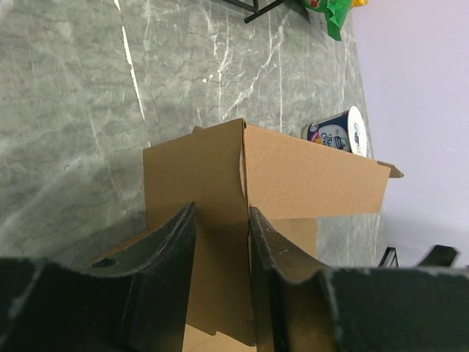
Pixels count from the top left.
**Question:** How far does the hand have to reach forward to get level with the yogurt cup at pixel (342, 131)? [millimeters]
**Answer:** The yogurt cup at pixel (342, 131) is 172 millimeters ahead.

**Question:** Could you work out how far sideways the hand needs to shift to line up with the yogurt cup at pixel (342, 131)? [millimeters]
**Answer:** Should be 130 millimeters to the right.

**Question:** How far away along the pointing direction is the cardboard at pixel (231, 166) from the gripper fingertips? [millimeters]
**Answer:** 13 millimeters more.

